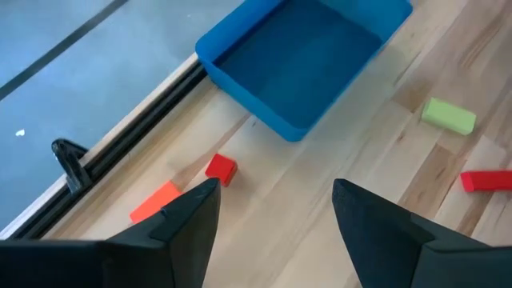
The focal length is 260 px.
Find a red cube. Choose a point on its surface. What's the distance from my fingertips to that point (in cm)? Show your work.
Where the fingertips would meet: at (281, 191), depth ≈ 11.0 cm
Red cube: at (222, 169), depth ≈ 31.5 cm
Forward = object depth − fingertip depth = 31.5 − 11.0 = 20.5 cm
Right of the fingertips ≈ -5.3 cm
Down from the fingertips ≈ 0.9 cm
Total distance = √(forward² + right² + down²) = √(20.5² + (-5.3)² + 0.9²) = 21.2 cm
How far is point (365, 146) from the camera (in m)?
0.352
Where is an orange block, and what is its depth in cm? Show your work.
Location: (156, 201)
Edges: (130, 219), (176, 185)
Size in pixels = √((176 − 130)² + (219 − 185)²) = 57 px
Actual size ≈ 6.3 cm
Distance = focal length × actual size / size in pixels = 260 × 6.3 / 57 = 28.7 cm
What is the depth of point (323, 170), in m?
0.342
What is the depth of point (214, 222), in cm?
9.3
